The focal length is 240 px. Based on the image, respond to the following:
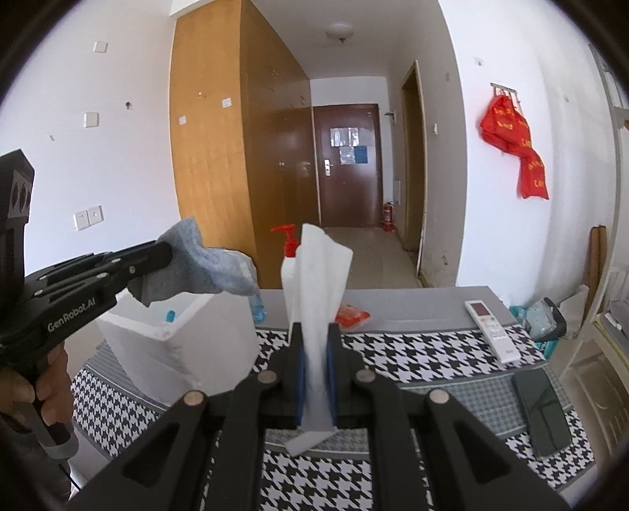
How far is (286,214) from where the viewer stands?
7.072 ft

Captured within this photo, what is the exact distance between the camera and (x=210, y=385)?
246 millimetres

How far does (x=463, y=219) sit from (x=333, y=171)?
2.79 metres

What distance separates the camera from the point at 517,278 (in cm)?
117.8

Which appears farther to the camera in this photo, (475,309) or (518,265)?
(518,265)

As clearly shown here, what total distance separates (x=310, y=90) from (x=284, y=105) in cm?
168.3

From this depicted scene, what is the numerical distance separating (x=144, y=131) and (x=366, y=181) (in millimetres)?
3186

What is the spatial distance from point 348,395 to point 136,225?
1.53m

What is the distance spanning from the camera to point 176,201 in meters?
1.47

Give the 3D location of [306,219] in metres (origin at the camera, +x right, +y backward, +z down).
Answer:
(-0.110, -2.971, -0.600)

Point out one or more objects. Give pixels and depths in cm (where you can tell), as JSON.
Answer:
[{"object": "red pump", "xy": [289, 252]}, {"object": "white remote", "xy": [491, 328], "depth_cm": 34.8}, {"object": "houndstooth tablecloth", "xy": [413, 354], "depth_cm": 35.9}, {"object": "box", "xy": [185, 338], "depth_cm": 21.3}, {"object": "white folded cloth", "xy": [319, 275], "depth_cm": 12.0}, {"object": "orange packet", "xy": [352, 315], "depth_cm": 43.7}]

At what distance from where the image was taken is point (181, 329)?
20.7cm

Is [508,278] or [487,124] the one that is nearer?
[487,124]

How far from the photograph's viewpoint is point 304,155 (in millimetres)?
2798

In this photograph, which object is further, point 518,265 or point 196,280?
point 518,265

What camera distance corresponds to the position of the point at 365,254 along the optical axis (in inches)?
110.71

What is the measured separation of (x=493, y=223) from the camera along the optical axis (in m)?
1.09

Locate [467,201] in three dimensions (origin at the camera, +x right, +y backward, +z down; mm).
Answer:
(825, -1082, -356)
